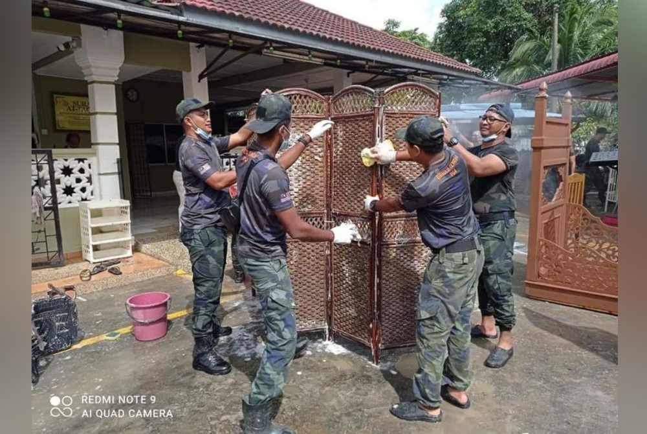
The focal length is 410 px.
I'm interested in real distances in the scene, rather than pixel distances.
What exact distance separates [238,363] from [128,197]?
789 centimetres

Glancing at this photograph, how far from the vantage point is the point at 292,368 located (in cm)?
310

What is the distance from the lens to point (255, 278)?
2.42 meters

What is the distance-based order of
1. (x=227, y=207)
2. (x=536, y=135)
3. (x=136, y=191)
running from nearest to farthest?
(x=227, y=207) < (x=536, y=135) < (x=136, y=191)

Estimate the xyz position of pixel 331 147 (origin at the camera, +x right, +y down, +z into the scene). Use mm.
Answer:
(66, -570, 3338)

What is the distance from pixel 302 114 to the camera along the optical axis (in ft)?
10.7

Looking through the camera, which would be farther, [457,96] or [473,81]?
[457,96]

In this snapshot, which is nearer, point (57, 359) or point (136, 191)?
point (57, 359)

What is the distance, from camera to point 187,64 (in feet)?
23.3

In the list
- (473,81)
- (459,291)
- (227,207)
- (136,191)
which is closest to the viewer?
(459,291)

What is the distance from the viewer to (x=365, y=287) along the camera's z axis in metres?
3.21

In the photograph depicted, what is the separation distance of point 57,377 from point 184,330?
1045mm

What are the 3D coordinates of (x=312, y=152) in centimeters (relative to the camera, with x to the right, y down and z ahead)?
(-9, -53, 333)

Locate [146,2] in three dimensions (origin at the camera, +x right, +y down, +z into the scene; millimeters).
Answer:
(-2174, -2635, 5008)

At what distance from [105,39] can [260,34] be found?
2251 millimetres

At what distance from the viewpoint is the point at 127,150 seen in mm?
11391

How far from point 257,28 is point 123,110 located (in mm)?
6525

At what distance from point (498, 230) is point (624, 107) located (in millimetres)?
2566

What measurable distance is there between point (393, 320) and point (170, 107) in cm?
1095

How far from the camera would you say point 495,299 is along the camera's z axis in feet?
10.4

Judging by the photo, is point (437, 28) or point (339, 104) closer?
point (339, 104)

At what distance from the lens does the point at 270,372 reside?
2.29 m

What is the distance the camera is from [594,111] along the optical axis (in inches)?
658
